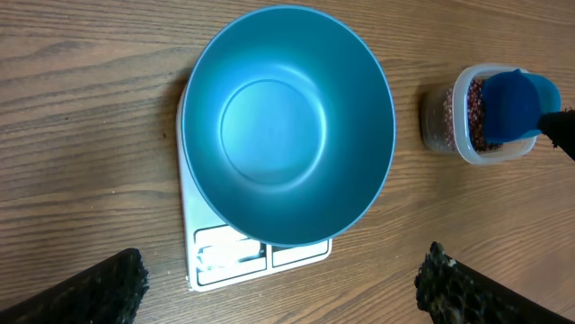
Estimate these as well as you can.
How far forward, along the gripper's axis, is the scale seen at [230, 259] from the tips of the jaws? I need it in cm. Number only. 13.5
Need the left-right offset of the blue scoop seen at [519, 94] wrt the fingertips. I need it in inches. 10.7 to the right
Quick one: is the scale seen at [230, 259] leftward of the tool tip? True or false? true
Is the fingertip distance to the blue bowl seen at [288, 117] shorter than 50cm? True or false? true
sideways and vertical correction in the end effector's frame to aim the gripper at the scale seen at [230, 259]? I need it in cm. 5.4 to the left, 13.0 down
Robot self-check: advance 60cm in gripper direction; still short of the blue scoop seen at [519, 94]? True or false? false
